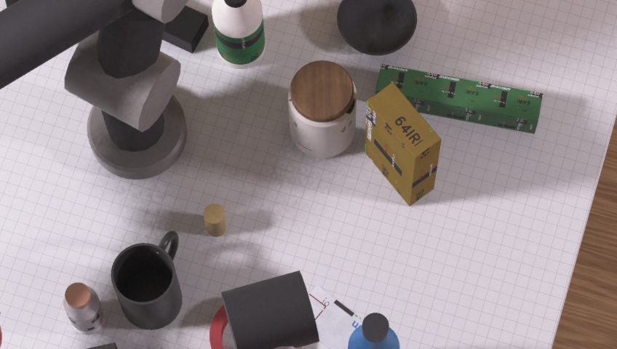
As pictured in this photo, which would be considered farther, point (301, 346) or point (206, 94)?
point (206, 94)

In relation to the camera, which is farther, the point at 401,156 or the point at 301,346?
the point at 401,156

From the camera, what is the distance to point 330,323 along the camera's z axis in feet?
7.637

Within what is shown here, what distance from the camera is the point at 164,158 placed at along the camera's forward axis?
2.368 m

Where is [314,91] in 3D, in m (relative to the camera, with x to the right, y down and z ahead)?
(0.008, -0.100, 2.289)

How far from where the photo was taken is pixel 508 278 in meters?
2.345

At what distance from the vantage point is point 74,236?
2371 millimetres

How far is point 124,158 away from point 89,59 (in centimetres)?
20.9

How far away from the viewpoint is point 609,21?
8.080 ft

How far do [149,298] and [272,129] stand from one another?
0.893 feet

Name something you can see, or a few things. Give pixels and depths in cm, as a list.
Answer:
- bottle [84, 308]: 224.5 cm
- jar [322, 109]: 228.1 cm

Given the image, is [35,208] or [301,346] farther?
[35,208]

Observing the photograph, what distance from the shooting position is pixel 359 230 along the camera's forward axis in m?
2.369

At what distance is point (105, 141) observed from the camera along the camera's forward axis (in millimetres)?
2376

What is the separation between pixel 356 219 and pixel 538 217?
230 millimetres

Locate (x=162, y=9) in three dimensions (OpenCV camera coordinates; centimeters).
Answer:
(-16.0, -18.2, 206.7)

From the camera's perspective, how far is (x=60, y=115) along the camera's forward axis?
242.7cm

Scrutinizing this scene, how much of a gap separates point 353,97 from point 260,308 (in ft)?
2.062
